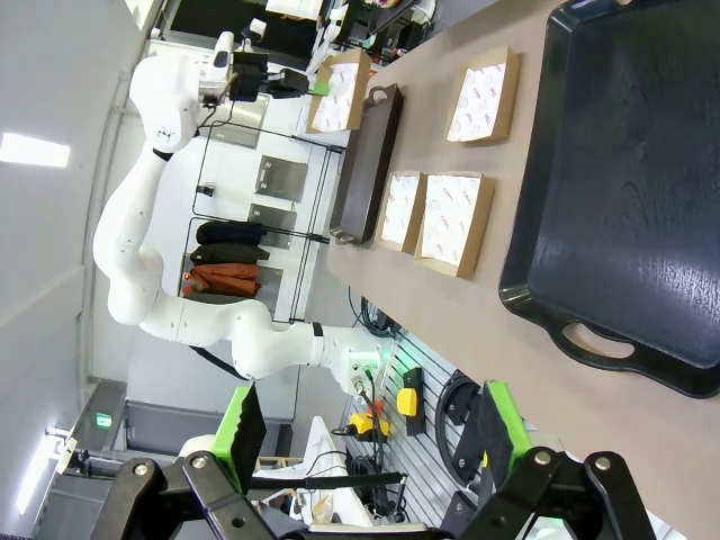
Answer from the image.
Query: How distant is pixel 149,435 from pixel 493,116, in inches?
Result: 188.9in
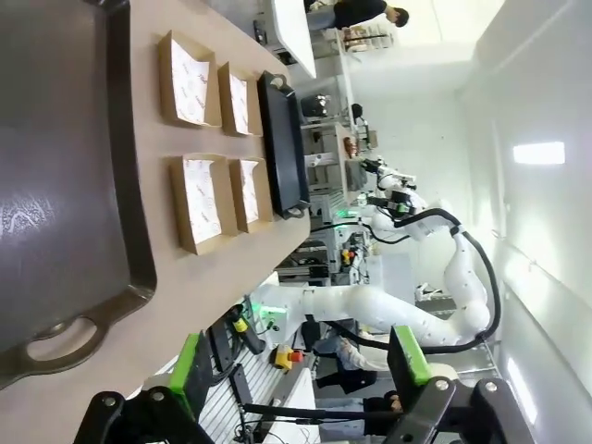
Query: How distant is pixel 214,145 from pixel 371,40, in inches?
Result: 164.7in
